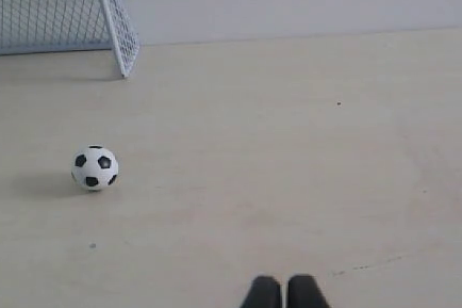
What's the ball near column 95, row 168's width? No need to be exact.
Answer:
I'd put it at 3 centimetres.
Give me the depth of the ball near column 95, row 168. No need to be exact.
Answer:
The ball near column 95, row 168 sits about 41 centimetres away.
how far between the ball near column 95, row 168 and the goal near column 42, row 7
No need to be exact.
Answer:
About 32 centimetres apart.
